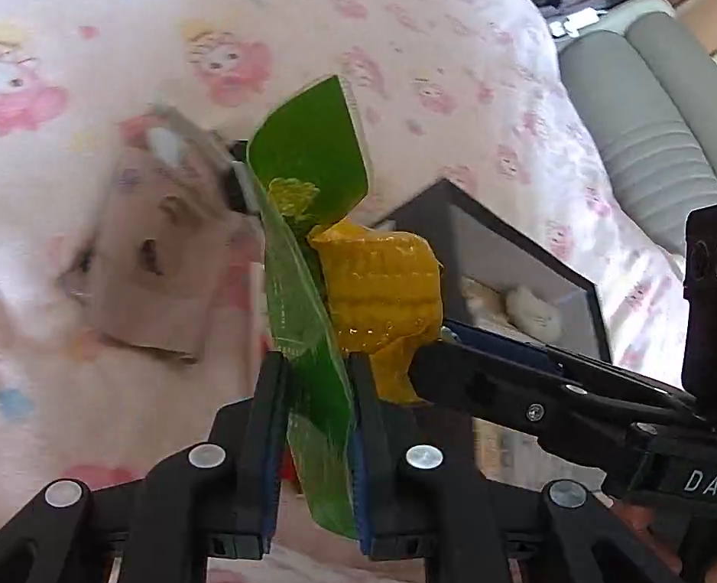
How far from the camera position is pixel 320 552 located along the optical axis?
27.8 cm

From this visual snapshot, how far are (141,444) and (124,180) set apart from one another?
0.544 ft

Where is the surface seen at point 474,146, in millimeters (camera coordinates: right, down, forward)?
(178, -214, 669)

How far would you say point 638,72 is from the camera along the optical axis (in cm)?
117.5

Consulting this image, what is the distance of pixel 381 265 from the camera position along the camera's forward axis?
138mm

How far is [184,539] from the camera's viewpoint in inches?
2.38

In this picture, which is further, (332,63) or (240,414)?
(332,63)

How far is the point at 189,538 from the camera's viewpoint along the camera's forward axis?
0.06 metres

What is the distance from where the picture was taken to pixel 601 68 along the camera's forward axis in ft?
4.05

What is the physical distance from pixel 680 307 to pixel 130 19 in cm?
94.2

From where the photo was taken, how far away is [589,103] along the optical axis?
4.034ft

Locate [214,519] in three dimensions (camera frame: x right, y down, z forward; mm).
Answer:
(-23, 39, 69)

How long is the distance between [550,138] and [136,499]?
0.95 metres

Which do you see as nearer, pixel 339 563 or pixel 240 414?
pixel 240 414

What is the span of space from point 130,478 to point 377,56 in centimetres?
58.2

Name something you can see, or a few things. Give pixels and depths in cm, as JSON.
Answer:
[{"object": "vacuum-packed corn cob packet", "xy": [377, 291], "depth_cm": 13.7}, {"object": "beige packet", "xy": [155, 268], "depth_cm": 26.9}, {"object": "grey sofa", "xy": [660, 131], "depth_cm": 105.4}]

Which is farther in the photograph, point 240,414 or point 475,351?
point 475,351

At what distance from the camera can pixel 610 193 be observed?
0.91 metres
